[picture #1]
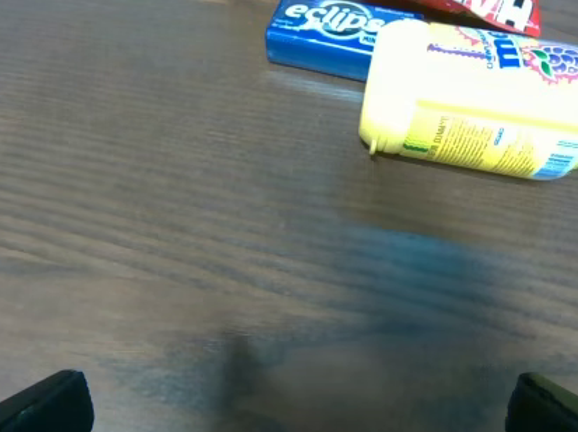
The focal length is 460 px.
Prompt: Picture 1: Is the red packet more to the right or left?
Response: right

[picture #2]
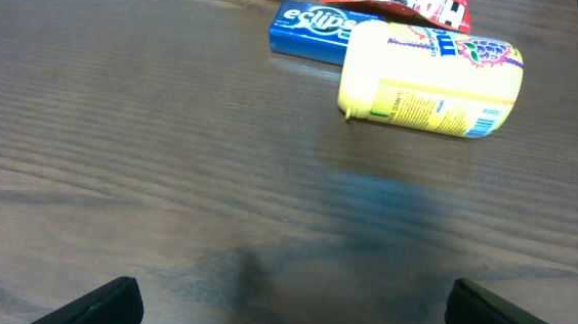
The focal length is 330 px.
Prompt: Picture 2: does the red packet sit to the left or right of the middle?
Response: right

